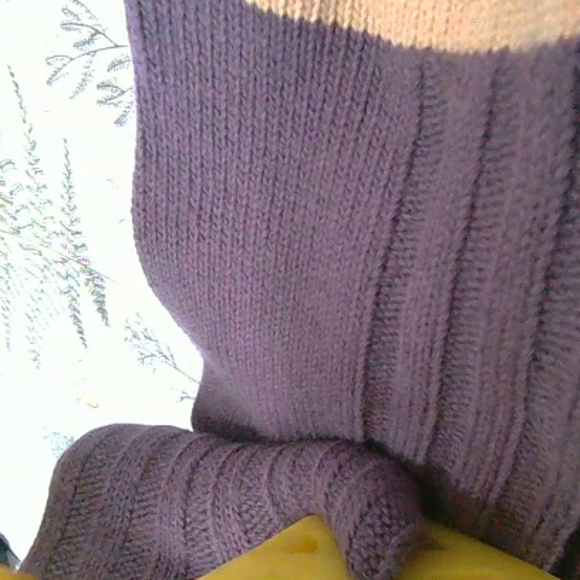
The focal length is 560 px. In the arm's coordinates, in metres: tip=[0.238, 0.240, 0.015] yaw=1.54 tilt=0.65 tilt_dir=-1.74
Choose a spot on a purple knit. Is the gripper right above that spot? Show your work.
Purple knit: pixel (435, 262)
Spot straight below the gripper: (409, 505)
Error right in the image ≈ 0.009 m
Error up in the image ≈ 0.049 m
Image right, in the arm's axes = (cos(yaw), sin(yaw)) = (cos(1.54), sin(1.54)) = (0.031, 1.000)
Image up, in the arm's axes = (-sin(yaw), cos(yaw)) = (-1.000, 0.031)
Move = error right × image right + error up × image up = 0.009 × (0.031, 1.000) + 0.049 × (-1.000, 0.031) = (-0.049, 0.011) m
New position = tip + move = (0.238, 0.240) + (-0.049, 0.011) = (0.189, 0.251) m
Distance to move = √((-0.049)² + 0.011²) = 0.050 m
Lined up (within 0.02 m)? 0.050 ≥ 0.02, so no
